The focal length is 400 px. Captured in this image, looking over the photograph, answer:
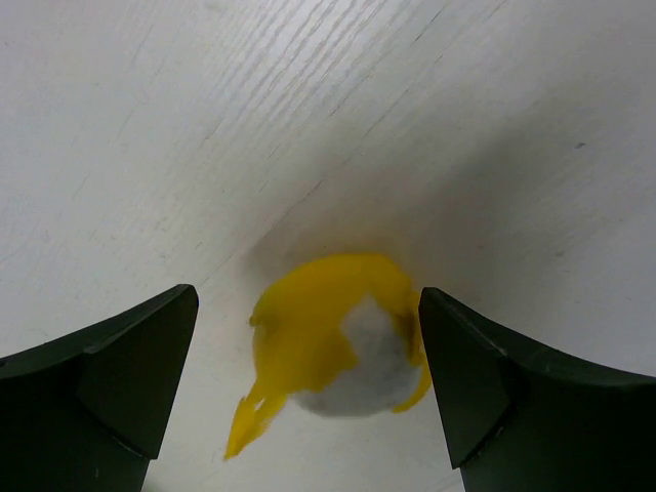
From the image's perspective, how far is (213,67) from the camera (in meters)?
0.154

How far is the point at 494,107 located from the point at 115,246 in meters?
0.181

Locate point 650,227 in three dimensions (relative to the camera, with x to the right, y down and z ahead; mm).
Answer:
(122, -8, 147)

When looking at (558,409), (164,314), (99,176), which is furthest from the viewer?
(99,176)

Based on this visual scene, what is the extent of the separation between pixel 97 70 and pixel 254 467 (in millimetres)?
233

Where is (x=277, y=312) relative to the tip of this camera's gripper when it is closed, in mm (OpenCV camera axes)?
(-11, 6, 1)

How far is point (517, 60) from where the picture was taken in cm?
13.4

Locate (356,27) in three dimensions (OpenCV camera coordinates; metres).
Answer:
(0.013, -0.077, 0.139)

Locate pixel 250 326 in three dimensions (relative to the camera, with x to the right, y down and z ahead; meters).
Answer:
(-0.035, 0.039, 0.204)

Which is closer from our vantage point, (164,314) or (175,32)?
(164,314)

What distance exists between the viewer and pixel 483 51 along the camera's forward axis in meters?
0.134

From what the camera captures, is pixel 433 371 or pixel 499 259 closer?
pixel 433 371

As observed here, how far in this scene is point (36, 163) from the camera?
0.618 ft

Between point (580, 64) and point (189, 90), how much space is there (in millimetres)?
141

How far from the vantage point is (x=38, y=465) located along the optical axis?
0.234ft

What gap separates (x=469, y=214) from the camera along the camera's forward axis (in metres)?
0.158

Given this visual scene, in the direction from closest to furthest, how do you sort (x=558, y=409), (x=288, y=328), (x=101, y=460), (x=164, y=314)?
(x=558, y=409) → (x=101, y=460) → (x=164, y=314) → (x=288, y=328)

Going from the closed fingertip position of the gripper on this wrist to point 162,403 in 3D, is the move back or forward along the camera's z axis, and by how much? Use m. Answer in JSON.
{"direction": "back", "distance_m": 0.028}

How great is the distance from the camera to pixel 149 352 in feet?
0.367

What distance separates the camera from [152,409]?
0.376 ft

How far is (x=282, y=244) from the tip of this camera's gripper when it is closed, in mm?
38

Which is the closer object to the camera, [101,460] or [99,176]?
[101,460]

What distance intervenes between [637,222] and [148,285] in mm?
216

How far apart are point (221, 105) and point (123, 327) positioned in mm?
97

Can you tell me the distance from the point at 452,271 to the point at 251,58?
11.6cm

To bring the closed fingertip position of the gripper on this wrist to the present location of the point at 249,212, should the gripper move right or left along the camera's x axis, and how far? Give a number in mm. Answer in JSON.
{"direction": "left", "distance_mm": 26}

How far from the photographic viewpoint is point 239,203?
176mm
